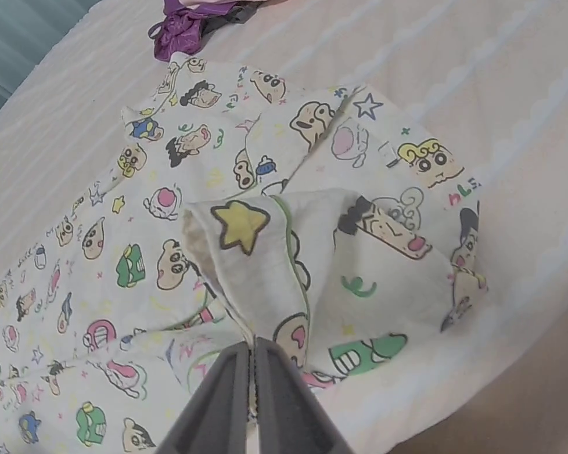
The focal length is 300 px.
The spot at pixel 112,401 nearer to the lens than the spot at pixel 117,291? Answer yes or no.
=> yes
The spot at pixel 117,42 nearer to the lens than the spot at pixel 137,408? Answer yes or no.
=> no
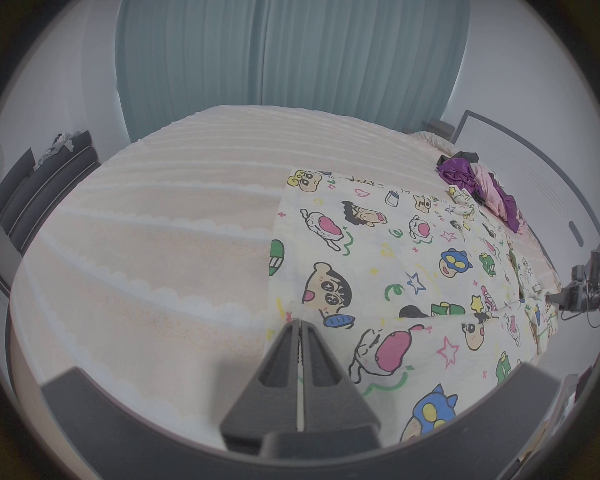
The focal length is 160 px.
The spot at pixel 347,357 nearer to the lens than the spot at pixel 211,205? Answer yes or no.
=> yes
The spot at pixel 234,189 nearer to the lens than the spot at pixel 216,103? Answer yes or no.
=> yes
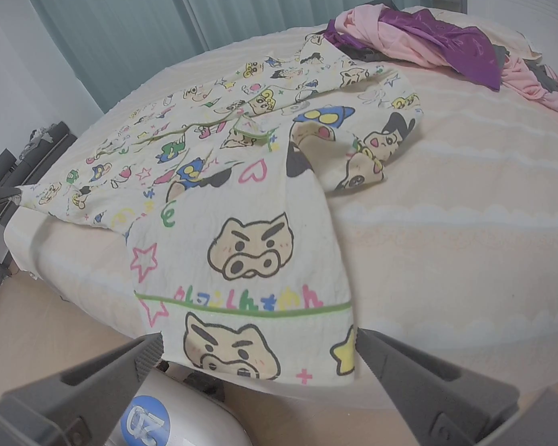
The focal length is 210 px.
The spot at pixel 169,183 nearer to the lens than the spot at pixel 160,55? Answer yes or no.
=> yes
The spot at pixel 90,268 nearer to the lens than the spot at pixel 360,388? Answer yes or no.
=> no
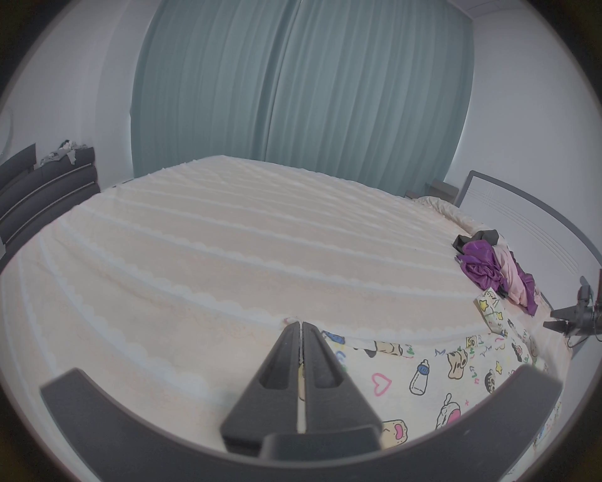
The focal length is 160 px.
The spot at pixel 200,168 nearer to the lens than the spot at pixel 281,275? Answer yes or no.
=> no
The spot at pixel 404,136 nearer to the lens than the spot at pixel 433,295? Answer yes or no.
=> no
